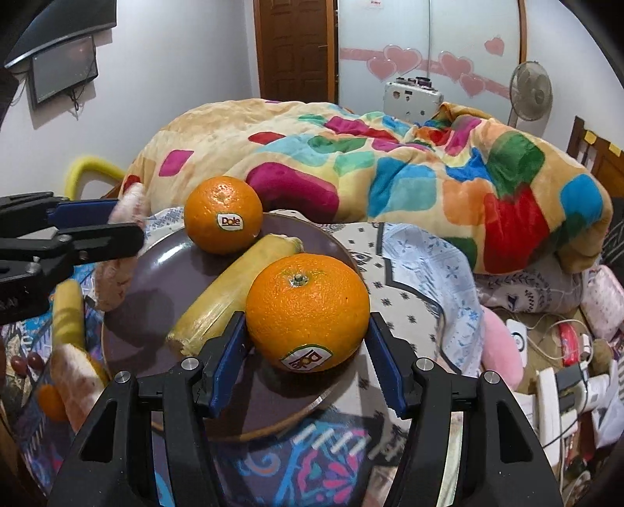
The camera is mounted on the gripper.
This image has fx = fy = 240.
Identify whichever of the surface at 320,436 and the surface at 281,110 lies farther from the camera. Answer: surface at 281,110
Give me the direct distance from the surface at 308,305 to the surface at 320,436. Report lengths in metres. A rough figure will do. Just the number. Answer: 0.08
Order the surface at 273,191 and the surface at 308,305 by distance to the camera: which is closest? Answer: surface at 308,305
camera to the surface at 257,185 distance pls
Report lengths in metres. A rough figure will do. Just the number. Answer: 0.35
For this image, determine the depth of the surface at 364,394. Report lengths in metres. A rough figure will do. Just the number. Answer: 0.12
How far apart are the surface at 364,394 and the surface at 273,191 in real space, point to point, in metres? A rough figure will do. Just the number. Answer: 0.29
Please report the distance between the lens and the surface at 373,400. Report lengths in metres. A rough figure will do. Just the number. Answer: 0.11
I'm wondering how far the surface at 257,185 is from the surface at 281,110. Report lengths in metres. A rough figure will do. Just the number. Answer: 0.56
